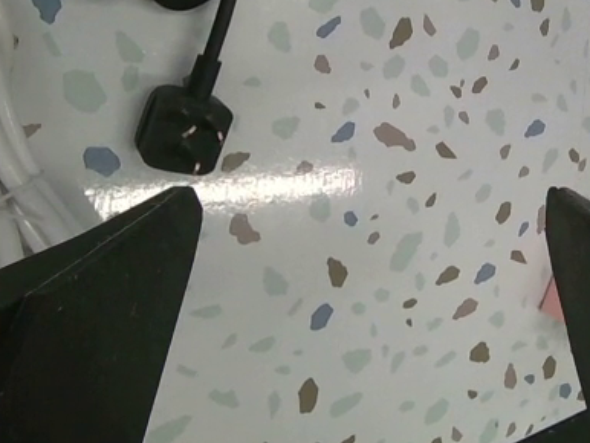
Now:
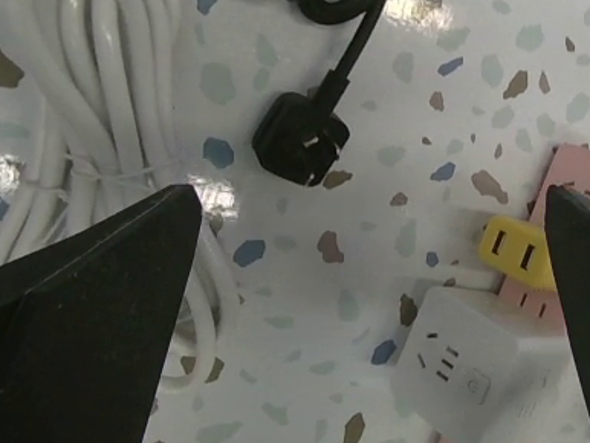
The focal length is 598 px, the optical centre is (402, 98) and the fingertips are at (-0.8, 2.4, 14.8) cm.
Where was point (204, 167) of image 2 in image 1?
[89, 178]
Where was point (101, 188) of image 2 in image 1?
out of view
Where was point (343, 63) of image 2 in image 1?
[210, 45]
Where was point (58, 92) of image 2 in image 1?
out of view
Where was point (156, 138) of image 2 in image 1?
[7, 162]
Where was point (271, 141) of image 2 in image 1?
[151, 138]
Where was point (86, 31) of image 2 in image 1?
out of view
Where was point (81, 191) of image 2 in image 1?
out of view
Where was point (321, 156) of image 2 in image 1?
[206, 143]
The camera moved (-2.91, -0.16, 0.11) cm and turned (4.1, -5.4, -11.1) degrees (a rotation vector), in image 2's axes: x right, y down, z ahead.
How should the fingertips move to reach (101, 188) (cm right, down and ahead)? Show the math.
In image 1: out of view, so can't triangulate
Depth by eye ≈ 19.9 cm
Right of the camera = (x - centre x) · depth / focal length = (101 - 402) · 19.9 / 598 = -10.0 cm
Down from the camera = (y - centre y) · depth / focal length = (188 - 98) · 19.9 / 598 = 3.0 cm
Offset = (right, down, depth) - fingertips = (-10.0, 3.0, 19.9) - (-0.8, 2.4, 14.8) = (-9.2, 0.6, 5.1) cm
Between the fingers? no
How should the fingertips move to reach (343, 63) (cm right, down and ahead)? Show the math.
In image 1: (210, 45)
Lens distortion: small
With the camera's turn undone = (210, 45) rotated by (-4.1, 5.4, 11.1) degrees = (280, 59)
Disparity in x = 280 - 343 = -63 px
Pixels from centre = 280 - 402 = -122 px
Depth = (focal length · move right - pixels from centre · move ahead) / disparity = (598 · (-2.91) - (-122) · 0.11) / (-63) = (-1740.18 - (-13.42)) / (-63) = -1726.76 / (-63) = 27.4 cm
Right of the camera = (x - centre x) · depth / focal length = (343 - 402) · 27.4 / 598 = -2.7 cm
Down from the camera = (y - centre y) · depth / focal length = (63 - 98) · 27.4 / 598 = -1.6 cm
Offset = (right, down, depth) - fingertips = (-2.7, -1.6, 27.4) - (-0.8, 2.4, 14.8) = (-1.9, -4.0, 12.6) cm
Between the fingers? no
